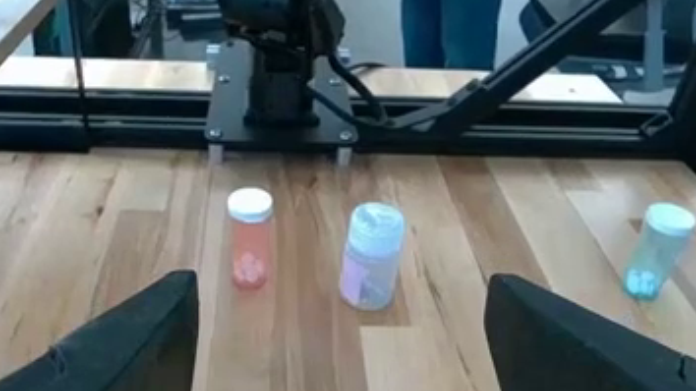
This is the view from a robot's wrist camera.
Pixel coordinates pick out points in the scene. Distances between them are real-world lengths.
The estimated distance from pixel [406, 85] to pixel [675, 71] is 160.8 centimetres.
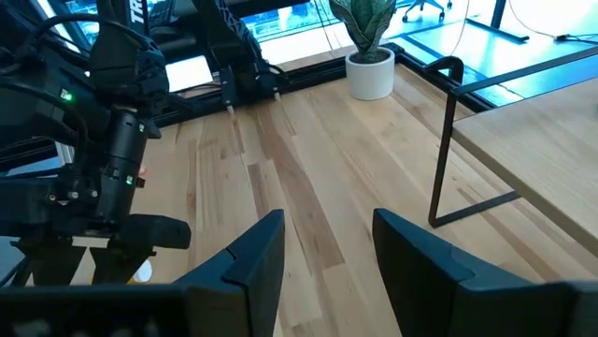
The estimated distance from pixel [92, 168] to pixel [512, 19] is 384.5 centimetres.
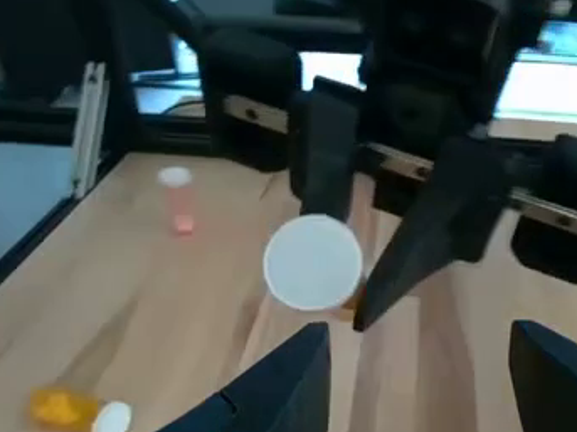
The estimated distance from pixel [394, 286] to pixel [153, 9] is 51.3 centimetres.
